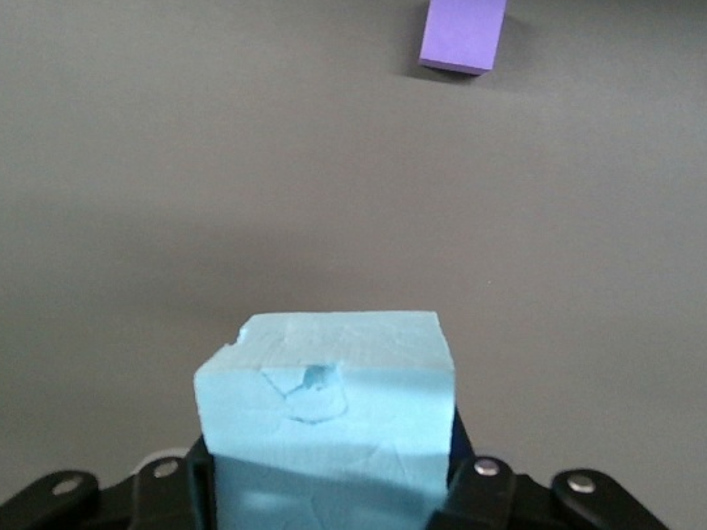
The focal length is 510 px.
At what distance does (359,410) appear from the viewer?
0.116 metres

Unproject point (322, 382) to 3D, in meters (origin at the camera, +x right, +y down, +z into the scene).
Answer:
(-0.007, 0.027, 0.116)

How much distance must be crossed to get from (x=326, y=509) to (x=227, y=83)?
0.465 metres

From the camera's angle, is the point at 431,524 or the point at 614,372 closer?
the point at 431,524

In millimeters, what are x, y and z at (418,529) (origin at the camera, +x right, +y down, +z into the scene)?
(16, 64, 124)

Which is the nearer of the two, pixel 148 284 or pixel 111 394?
pixel 148 284

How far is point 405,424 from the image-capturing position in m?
0.117

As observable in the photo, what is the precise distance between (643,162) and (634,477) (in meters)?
0.360

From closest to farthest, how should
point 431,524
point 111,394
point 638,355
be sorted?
point 431,524
point 638,355
point 111,394

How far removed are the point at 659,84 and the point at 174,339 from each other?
570mm

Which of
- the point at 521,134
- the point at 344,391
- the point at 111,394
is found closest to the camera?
the point at 344,391

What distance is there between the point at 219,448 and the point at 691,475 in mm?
646

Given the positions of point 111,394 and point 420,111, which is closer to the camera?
point 420,111

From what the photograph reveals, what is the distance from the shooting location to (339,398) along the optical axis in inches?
4.57

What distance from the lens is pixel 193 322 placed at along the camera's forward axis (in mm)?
577

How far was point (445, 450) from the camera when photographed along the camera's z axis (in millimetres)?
119

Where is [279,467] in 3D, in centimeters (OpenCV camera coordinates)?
(-1.7, 4.8, 12.1)

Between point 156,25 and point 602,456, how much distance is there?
66.7cm

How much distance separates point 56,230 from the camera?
0.561 m

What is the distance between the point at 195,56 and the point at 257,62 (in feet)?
0.204

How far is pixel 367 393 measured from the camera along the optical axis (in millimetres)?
115

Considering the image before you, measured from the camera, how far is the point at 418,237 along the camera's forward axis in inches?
20.76

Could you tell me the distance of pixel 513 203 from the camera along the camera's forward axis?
509mm
